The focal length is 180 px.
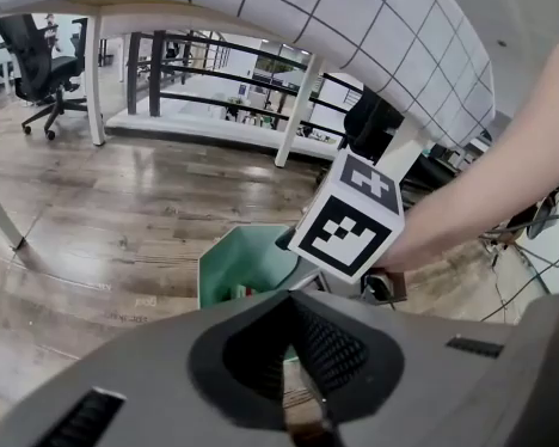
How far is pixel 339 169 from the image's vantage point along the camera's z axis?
0.396ft

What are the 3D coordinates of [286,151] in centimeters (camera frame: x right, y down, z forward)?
(3.8, -42.6, 100.3)

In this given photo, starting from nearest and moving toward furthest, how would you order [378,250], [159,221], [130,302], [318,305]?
[318,305], [378,250], [130,302], [159,221]

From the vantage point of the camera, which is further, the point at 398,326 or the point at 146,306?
the point at 146,306

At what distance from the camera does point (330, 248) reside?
0.129 m

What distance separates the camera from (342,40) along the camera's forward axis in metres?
0.126

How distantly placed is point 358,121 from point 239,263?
31.04 inches

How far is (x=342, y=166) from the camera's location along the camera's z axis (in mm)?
123

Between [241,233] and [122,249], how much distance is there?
1.436 ft

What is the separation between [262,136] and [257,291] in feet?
3.156

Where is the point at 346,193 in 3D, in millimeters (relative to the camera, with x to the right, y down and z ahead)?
(42, -19, 107)

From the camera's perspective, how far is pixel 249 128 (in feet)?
3.654

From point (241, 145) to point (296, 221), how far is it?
0.614 m

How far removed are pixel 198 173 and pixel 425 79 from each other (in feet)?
2.848

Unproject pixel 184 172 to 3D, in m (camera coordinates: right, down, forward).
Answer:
(-0.447, -0.230, 0.764)

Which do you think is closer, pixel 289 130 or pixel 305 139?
pixel 289 130

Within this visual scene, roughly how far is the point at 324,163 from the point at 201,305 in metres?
1.245

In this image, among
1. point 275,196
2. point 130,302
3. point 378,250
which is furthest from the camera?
point 275,196

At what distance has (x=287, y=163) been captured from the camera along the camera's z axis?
113.2cm

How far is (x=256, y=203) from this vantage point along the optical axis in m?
0.778

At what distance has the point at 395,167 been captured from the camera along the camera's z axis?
1.103ft

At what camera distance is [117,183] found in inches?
23.22

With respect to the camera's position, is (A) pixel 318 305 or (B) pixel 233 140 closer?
(A) pixel 318 305
